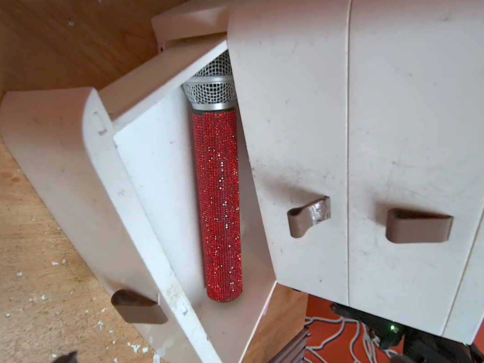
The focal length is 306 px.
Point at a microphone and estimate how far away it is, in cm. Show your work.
Position in the image: (216, 202)
Opposite edges: (196, 180), (238, 175)
Span in the image = √((238 - 196)² + (180 - 175)²) = 42 px
Actual span ≈ 3.9 cm
Distance from the camera = focal length × actual span / span in the image = 306 × 3.9 / 42 = 28.4 cm
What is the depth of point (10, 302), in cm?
18.1
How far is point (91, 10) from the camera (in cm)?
19.8
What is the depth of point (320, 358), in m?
0.801
